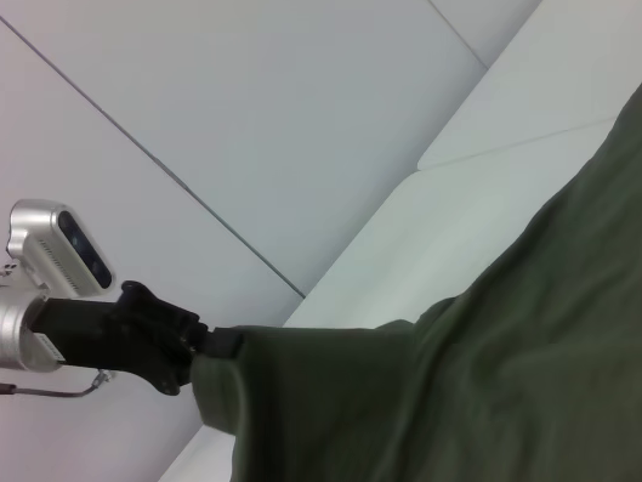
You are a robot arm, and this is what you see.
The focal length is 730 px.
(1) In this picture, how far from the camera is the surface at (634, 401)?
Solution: about 34.0 cm
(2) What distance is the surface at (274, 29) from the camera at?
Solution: about 87.0 cm
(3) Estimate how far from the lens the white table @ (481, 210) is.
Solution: about 65.0 cm
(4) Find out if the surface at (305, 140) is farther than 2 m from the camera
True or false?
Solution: false
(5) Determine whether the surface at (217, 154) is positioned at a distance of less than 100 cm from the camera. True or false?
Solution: true
